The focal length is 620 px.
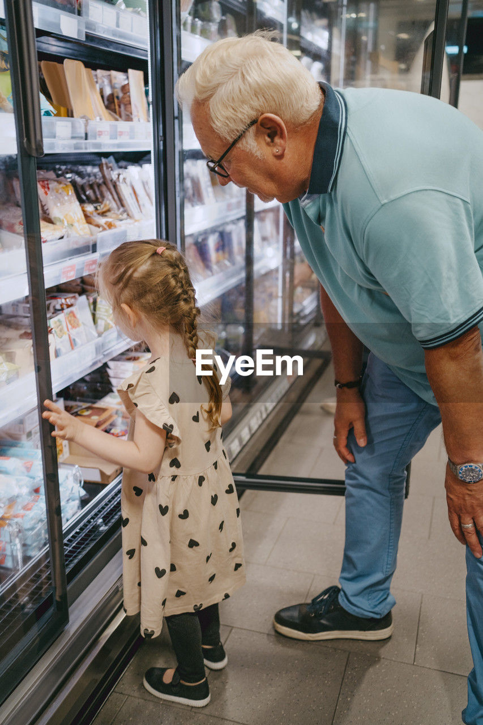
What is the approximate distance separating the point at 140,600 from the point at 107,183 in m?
1.43

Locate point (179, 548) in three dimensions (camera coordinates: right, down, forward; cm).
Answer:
(-15, 46, 155)

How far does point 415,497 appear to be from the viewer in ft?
8.96

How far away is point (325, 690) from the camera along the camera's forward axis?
1.71 metres

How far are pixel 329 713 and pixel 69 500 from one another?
1.00 meters

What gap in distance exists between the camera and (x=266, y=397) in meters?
3.23

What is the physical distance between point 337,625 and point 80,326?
1264mm

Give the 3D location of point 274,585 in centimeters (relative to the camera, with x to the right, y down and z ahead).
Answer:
(11, 77, 214)

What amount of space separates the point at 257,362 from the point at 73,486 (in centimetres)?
146

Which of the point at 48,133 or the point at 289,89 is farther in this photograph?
the point at 48,133

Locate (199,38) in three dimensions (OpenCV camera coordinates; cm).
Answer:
(-15, -116, 223)

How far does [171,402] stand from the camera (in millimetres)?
1446

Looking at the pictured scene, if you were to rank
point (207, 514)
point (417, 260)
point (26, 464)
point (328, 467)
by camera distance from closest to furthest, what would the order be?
1. point (417, 260)
2. point (207, 514)
3. point (26, 464)
4. point (328, 467)

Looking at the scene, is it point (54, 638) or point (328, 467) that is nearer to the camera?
point (54, 638)

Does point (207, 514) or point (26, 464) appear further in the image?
point (26, 464)

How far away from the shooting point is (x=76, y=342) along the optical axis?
2070 millimetres

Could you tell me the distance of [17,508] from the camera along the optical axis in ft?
5.77

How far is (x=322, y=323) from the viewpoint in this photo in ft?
12.4

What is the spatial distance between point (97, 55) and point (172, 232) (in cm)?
65

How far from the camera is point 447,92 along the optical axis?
7.32ft

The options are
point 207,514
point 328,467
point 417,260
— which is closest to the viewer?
point 417,260

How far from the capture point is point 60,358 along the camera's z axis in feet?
5.94

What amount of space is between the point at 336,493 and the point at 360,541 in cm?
39
